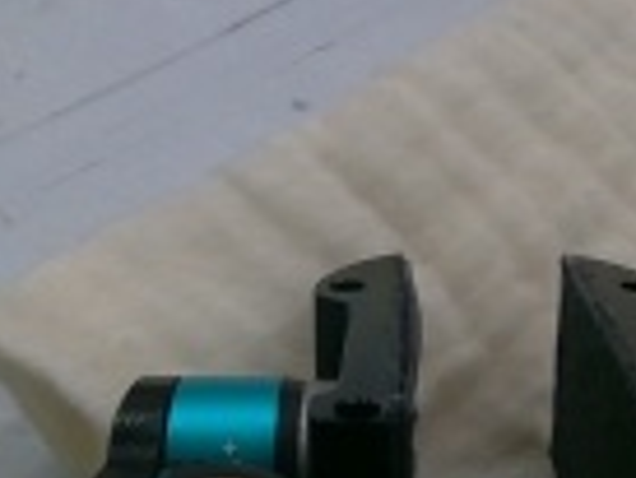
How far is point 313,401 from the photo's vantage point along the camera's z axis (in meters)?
0.08

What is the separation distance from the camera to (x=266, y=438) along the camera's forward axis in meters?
0.08

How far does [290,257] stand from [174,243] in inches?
0.52

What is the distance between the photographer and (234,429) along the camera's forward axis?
0.267ft

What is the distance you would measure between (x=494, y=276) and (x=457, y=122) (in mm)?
28

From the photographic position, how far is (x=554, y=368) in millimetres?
109

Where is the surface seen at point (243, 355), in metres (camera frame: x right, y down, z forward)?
(-0.007, 0.012, 0.105)

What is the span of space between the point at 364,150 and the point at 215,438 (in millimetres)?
58

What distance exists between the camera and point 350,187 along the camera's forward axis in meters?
0.13

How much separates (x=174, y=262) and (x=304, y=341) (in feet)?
0.06

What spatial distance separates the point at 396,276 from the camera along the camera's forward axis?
0.10 metres

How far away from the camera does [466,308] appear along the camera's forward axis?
0.11 meters

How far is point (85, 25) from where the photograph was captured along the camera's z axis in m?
0.16

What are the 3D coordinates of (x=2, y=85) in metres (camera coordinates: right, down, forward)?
(-0.045, -0.022, 0.149)

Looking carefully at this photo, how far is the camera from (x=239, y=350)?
10.5cm

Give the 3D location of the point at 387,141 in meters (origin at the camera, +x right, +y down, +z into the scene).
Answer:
(0.009, -0.013, 0.132)
